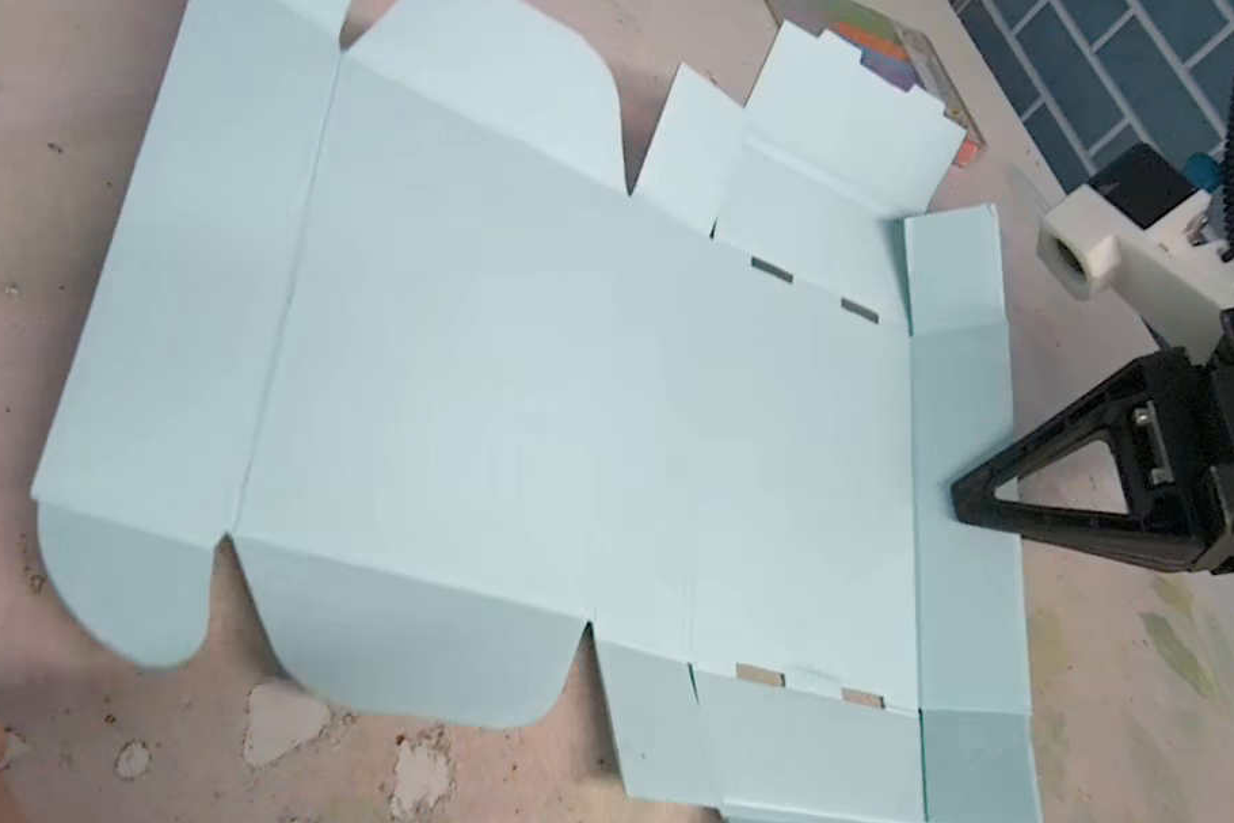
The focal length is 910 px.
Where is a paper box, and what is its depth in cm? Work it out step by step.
Pixel: (524, 404)
Endpoints: (110, 248), (952, 518)
Span in the image = sqrt((952 - 110)^2 + (518 - 248)^2) = 884 px
Physical span ≈ 29.5 cm
Depth = focal length * physical span / span in the image = 910 * 29.5 / 884 = 30.4 cm
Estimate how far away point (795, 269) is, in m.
0.375
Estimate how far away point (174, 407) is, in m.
0.220
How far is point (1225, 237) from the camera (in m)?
0.338
